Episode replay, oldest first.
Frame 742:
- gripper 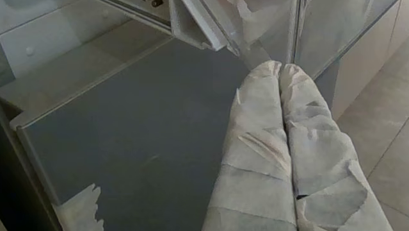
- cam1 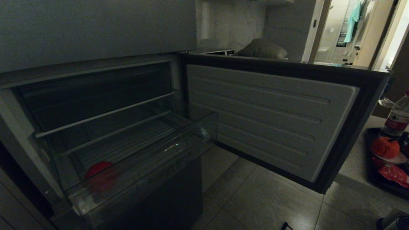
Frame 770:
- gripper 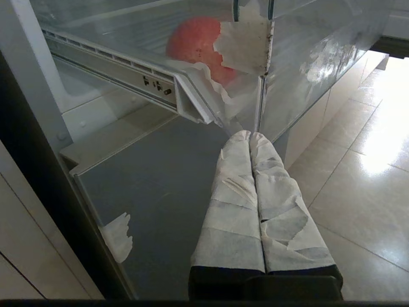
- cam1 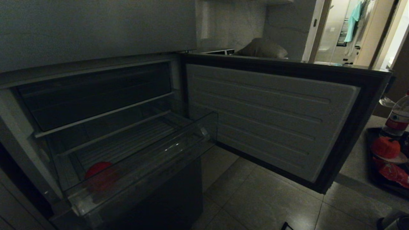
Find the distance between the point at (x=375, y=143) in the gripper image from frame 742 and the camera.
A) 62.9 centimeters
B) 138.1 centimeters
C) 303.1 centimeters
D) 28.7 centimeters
B
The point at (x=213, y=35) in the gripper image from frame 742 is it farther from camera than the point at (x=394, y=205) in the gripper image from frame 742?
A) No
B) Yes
A
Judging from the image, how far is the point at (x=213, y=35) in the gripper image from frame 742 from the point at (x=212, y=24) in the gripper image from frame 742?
0.7 centimeters
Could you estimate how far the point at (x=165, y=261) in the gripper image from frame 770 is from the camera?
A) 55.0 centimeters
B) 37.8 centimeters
A
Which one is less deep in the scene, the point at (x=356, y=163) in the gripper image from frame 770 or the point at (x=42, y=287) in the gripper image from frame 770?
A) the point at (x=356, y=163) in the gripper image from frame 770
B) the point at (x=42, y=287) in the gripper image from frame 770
B
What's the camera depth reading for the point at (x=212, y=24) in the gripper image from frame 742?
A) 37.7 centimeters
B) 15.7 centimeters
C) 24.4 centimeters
C
